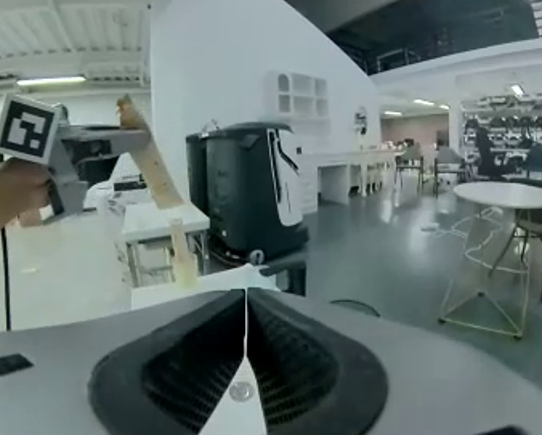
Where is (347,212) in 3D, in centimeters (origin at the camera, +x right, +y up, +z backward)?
(100.8, 4.7, -318.2)

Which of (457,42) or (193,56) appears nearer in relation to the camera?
(193,56)

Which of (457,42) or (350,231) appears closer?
(350,231)

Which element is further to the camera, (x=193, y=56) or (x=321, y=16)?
(x=321, y=16)

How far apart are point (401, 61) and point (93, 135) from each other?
8.029 meters

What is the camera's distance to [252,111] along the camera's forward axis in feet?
9.779

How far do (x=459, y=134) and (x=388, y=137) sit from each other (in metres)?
4.516

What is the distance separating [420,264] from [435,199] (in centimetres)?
235.5

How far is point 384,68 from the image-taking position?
6.162 m

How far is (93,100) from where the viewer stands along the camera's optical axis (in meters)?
3.855

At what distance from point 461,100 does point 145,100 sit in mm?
7114

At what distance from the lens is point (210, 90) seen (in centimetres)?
257.3

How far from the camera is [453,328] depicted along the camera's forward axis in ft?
3.581

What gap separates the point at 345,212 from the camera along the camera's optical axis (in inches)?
125.30

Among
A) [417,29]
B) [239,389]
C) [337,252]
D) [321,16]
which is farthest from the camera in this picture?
[321,16]

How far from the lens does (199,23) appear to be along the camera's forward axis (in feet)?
7.351

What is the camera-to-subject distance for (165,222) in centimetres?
131.8

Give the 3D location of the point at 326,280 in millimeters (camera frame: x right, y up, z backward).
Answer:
(379, -433, -1674)

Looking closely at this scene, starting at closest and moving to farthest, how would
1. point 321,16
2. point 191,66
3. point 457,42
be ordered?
point 191,66 < point 457,42 < point 321,16

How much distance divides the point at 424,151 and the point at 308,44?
312.5cm

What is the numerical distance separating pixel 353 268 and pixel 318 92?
2.655 metres

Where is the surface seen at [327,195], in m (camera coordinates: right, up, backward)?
(0.883, 0.332, -3.713)

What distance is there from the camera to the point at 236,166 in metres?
1.671
